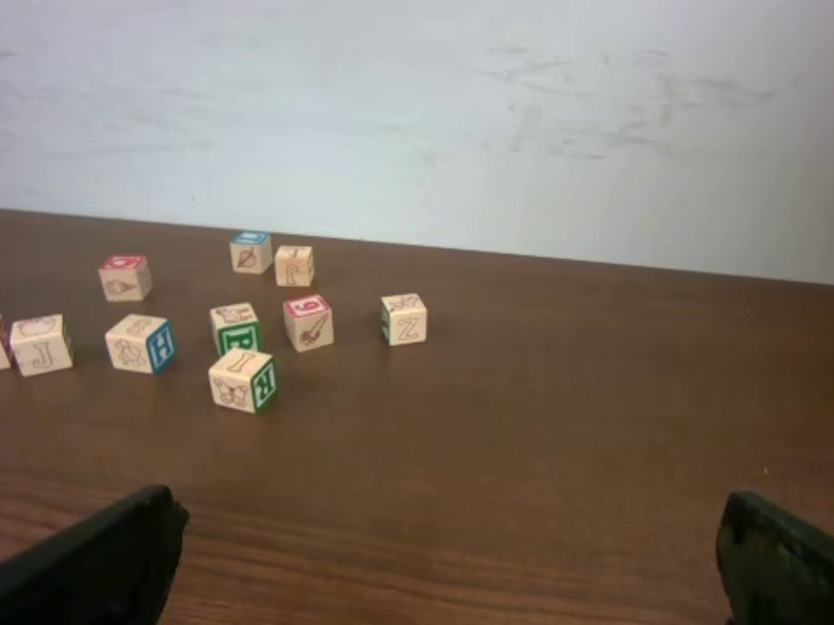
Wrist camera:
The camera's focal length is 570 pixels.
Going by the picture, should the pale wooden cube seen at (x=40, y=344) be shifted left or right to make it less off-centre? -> right
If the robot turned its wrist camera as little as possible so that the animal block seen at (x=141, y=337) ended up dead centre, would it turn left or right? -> left
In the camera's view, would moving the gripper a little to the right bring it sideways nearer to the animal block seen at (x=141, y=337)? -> no
